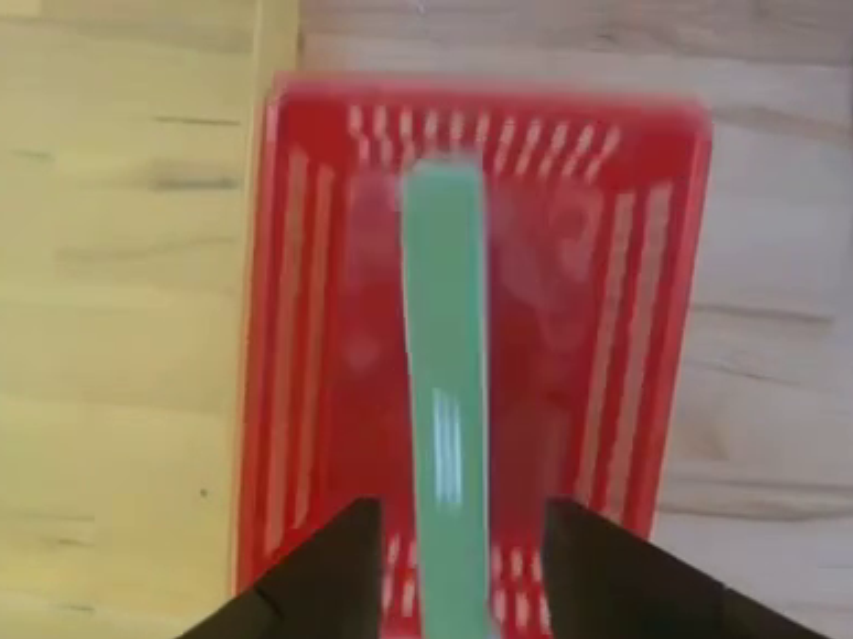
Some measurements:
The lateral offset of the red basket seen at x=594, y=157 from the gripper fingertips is four centimetres to the right.
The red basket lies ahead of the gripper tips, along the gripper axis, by eleven centimetres.
